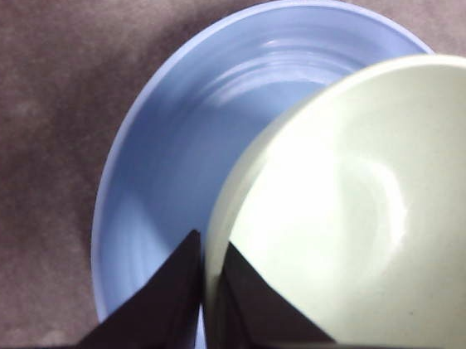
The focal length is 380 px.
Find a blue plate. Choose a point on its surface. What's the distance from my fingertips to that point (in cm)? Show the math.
Where the fingertips would meet: at (209, 240), depth ≈ 12.3 cm
Blue plate: at (275, 52), depth ≈ 16.9 cm
Forward = object depth − fingertip depth = 16.9 − 12.3 = 4.6 cm
Right of the fingertips ≈ 3.0 cm
Down from the fingertips ≈ -7.4 cm
Distance = √(forward² + right² + down²) = √(4.6² + 3.0² + (-7.4)²) = 9.2 cm
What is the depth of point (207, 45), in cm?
14.9
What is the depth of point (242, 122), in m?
0.173
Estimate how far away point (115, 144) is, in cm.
13.6
